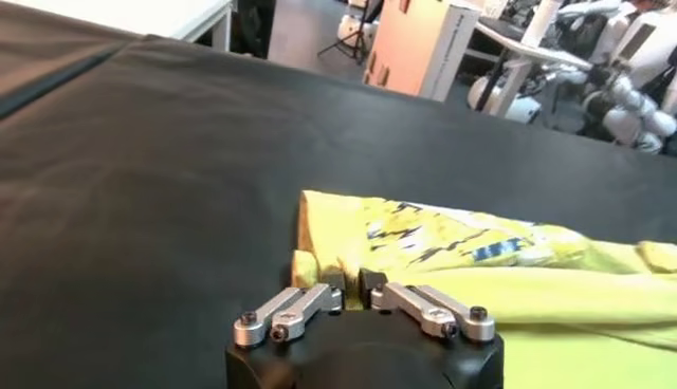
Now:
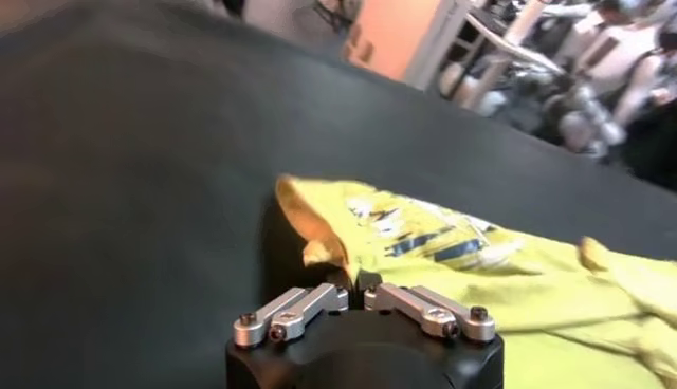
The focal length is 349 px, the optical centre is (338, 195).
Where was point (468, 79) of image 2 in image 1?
[494, 89]
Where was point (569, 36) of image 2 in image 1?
[604, 32]
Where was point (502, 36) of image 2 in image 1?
[519, 40]
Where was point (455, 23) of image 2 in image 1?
[464, 35]
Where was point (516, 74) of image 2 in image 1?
[546, 77]
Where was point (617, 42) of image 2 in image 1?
[654, 28]
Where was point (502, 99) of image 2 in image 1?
[537, 105]
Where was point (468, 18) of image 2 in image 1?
[479, 28]
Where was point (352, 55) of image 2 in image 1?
[370, 81]
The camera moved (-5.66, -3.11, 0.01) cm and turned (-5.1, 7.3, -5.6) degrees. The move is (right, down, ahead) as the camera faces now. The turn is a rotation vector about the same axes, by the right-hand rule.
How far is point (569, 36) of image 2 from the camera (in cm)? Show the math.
In image 1: (604, 32)
Lens distortion: small
Without the rotation = (604, 32) rotated by (5.1, -7.3, 5.6) degrees = (564, 33)
Shift in x = 564 - 569 = -5 px, too small to triangulate
Depth by eye ≈ 392.9 cm
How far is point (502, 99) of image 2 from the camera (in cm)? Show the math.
In image 1: (537, 105)
Lens distortion: small
Without the rotation = (537, 105) rotated by (5.1, -7.3, 5.6) degrees = (495, 95)
Shift in x = 495 - 502 = -7 px, too small to triangulate
Depth by eye ≈ 284.9 cm
